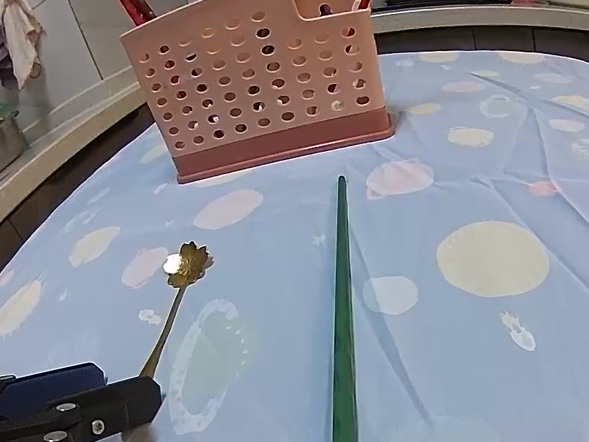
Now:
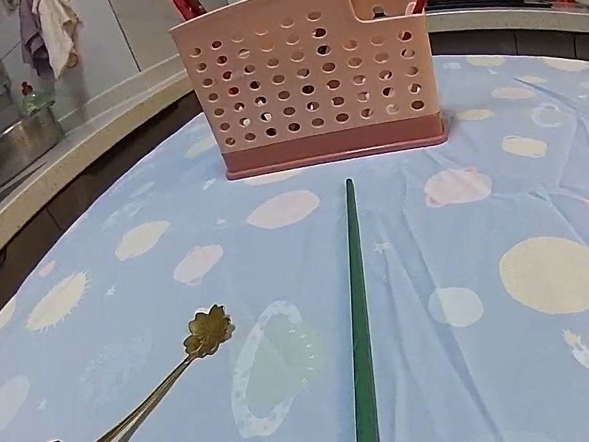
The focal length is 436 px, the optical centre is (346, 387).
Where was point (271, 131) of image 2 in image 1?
[218, 133]
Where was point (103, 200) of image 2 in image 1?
[61, 209]
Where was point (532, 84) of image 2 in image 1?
[485, 78]
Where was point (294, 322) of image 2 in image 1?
[231, 317]
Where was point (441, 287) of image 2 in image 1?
[375, 276]
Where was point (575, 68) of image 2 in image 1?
[530, 61]
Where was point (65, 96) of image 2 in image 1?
[29, 107]
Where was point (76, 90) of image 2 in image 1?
[40, 100]
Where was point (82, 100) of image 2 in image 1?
[46, 110]
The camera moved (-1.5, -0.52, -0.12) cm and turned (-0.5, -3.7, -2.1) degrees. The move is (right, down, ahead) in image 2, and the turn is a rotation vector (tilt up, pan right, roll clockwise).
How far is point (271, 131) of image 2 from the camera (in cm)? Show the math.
In image 1: (218, 133)
Lens distortion: too large to triangulate
Depth ≈ 29.2 cm
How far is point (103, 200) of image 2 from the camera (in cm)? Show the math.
In image 1: (61, 209)
Lens distortion: too large to triangulate
Depth ≈ 40.8 cm
